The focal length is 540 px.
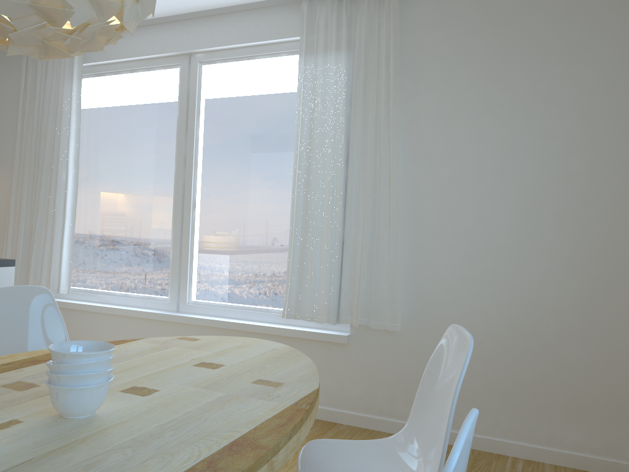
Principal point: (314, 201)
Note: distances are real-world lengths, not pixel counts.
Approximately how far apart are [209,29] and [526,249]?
262cm

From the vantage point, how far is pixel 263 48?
3.81 metres

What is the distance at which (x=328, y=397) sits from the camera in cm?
339

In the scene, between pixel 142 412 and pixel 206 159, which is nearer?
pixel 142 412

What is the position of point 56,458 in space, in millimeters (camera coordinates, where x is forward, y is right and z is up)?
(1050, -499, -495)

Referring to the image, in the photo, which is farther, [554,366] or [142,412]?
[554,366]

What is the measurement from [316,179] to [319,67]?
72 centimetres

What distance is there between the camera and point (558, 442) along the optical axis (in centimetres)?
285

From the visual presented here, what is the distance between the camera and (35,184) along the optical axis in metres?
4.46

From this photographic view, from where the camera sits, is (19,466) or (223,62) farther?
(223,62)

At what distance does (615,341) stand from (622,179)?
830mm

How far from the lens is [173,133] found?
13.5 ft

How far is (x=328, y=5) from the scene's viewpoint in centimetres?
349

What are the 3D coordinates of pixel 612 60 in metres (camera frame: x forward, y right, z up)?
(2.86, 1.56, 0.74)

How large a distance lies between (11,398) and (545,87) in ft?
9.27

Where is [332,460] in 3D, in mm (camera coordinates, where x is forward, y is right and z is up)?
(1725, 58, -819)

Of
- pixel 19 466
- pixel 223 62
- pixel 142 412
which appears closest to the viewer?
pixel 19 466

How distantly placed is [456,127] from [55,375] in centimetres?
253

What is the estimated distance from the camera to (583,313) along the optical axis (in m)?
2.84

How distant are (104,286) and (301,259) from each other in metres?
1.86

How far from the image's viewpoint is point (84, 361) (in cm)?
125

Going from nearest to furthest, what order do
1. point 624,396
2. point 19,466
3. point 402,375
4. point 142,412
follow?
point 19,466, point 142,412, point 624,396, point 402,375

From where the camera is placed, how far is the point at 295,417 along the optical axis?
1322mm
